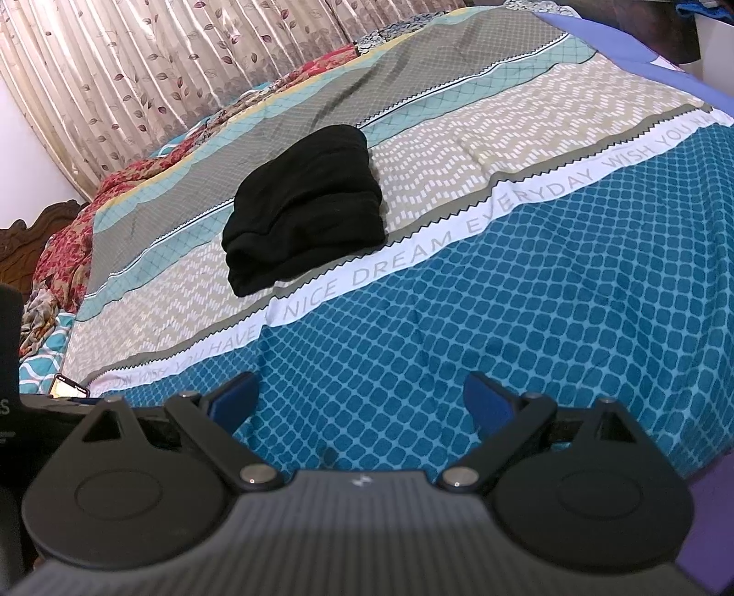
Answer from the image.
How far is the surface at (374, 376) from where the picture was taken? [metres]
0.211 metres.

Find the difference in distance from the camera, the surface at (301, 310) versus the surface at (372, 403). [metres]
0.105 metres.

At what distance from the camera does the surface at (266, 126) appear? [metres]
0.668 metres.

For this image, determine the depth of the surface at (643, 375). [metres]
0.119 metres.

